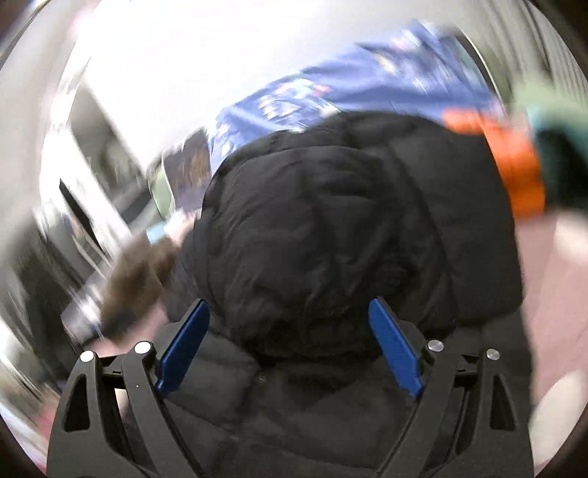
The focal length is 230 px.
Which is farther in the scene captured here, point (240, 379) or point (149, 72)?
point (149, 72)

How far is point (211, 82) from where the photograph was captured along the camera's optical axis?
104.9 cm

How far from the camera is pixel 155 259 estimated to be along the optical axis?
1.438 feet

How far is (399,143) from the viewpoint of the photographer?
0.671 feet

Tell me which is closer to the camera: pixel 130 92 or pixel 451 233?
pixel 451 233

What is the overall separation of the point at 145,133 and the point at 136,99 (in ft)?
1.027

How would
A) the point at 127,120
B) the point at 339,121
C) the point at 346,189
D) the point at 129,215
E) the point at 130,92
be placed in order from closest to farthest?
the point at 346,189 < the point at 339,121 < the point at 130,92 < the point at 127,120 < the point at 129,215

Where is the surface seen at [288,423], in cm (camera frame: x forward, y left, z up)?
(13.7, 0.2, -14.6)

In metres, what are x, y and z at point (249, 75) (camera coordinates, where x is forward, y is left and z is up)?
(0.988, 0.233, 0.912)

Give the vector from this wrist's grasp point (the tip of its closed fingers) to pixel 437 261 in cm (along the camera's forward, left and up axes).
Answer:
(3.9, -12.7, 1.8)

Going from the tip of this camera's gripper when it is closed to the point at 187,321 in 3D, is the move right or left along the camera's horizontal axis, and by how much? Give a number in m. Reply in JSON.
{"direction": "left", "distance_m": 0.050}

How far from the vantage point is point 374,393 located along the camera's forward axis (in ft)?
0.415

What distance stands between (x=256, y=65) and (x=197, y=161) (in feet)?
2.171

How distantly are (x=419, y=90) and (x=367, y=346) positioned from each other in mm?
971

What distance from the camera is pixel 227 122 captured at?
105.7 cm

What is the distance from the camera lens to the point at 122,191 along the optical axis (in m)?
2.855

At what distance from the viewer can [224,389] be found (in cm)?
18.9

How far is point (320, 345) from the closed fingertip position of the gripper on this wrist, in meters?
0.057

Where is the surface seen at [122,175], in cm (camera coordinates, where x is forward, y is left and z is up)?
(286.8, 279.4, 107.2)

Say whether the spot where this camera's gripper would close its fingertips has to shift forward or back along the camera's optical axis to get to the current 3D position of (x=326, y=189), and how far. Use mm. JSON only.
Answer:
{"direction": "forward", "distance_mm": 36}

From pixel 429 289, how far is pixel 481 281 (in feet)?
0.166

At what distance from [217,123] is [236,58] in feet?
1.354

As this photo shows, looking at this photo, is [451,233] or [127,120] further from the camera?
[127,120]

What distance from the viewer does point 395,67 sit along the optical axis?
667mm

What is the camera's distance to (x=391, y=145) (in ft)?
0.685

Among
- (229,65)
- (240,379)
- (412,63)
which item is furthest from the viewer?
(229,65)
